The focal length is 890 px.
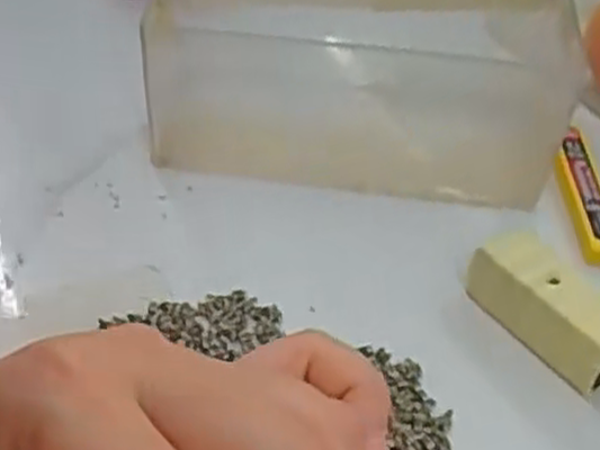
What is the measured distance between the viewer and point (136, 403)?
160 millimetres

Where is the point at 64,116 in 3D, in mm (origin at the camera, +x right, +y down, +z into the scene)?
(-198, -91, 744)

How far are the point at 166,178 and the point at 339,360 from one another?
21.1 centimetres

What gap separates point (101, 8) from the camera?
562 mm

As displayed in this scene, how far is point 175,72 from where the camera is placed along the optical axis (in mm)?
410

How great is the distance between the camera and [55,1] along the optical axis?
0.612 meters

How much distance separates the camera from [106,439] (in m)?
0.152

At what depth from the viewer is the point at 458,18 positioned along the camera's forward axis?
447 mm

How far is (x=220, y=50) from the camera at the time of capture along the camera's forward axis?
42.1 cm

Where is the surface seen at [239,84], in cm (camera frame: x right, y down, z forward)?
(-3.2, -7.2, 46.0)

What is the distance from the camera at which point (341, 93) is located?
46.1 centimetres

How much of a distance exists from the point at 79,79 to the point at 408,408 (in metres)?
0.456

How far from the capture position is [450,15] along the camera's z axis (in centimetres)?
44.2

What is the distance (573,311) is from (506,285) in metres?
0.025

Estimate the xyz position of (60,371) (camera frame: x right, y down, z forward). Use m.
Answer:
(-0.044, 0.027, 0.158)

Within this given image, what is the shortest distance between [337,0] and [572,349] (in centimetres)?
20.4
